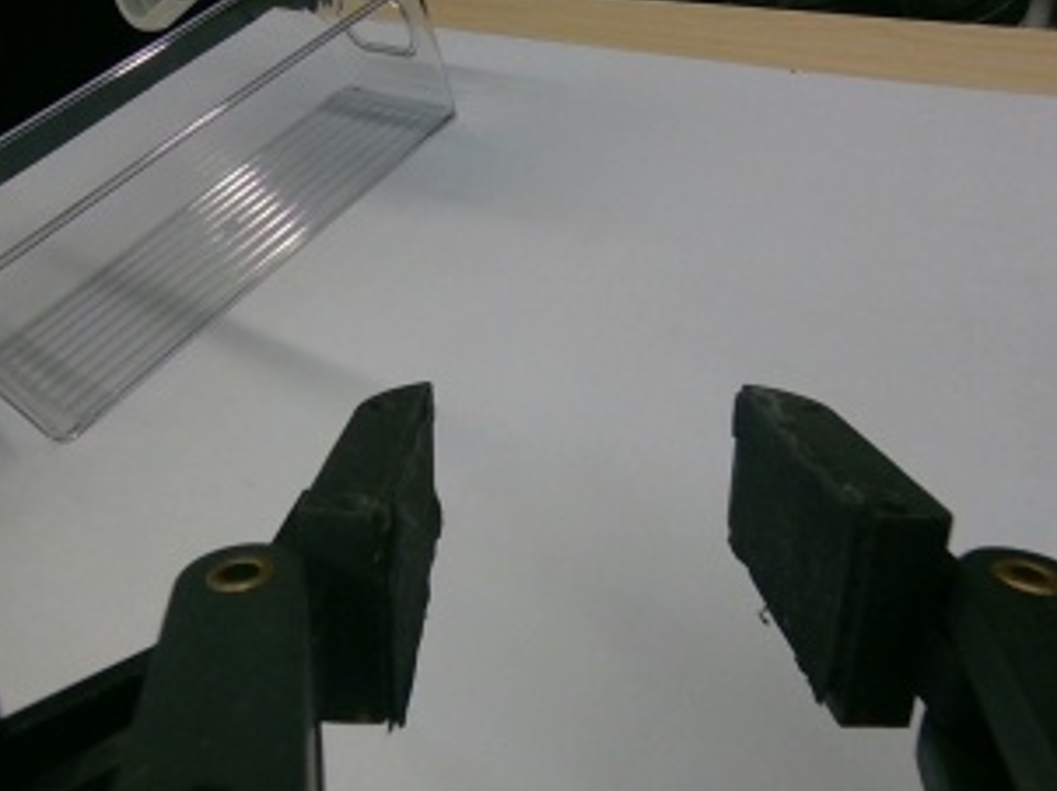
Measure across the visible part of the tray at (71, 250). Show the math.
True size ≈ 12.2 cm
Edges: (100, 79), (235, 300)
Size in the image = √((235 − 100)² + (300 − 79)²) = 259 px
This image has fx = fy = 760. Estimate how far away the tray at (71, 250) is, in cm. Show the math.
Distance = focal length × true size ÷ size in the image = 760 × 12.2 ÷ 259 = 35.8 cm
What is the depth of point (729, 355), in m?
0.254
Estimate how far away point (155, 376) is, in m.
0.314
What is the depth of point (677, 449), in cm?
23.5
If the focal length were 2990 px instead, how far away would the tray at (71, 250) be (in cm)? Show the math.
Distance = focal length × true size ÷ size in the image = 2990 × 12.2 ÷ 259 = 140.8 cm
